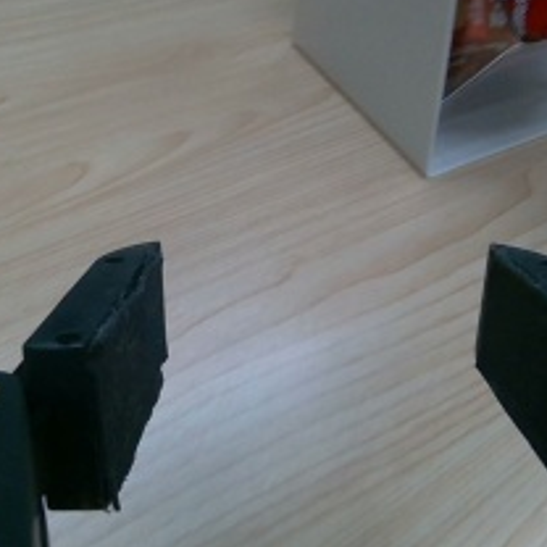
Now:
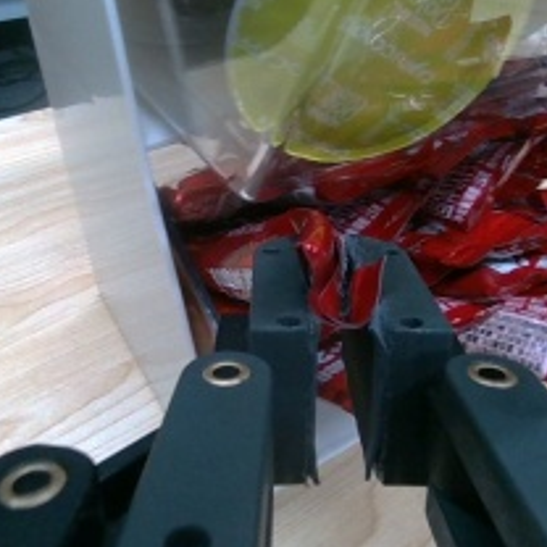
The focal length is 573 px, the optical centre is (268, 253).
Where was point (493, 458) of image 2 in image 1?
on the gripper
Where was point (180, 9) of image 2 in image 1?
out of view
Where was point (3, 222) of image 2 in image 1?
out of view
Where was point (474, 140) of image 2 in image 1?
out of view
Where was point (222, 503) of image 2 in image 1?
on the gripper
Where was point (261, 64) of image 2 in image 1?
out of view
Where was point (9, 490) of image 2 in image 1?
on the gripper
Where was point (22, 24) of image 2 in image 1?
out of view
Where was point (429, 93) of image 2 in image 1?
out of view
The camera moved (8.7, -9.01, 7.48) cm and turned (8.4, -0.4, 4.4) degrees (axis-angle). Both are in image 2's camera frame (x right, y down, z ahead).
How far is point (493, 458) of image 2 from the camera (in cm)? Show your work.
Match in image 1: it moves with the camera, so can't triangulate
Estimated depth ≈ 5.8 cm
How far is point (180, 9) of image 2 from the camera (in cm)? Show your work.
Match in image 1: out of view, so can't triangulate
Estimated depth ≈ 10.0 cm
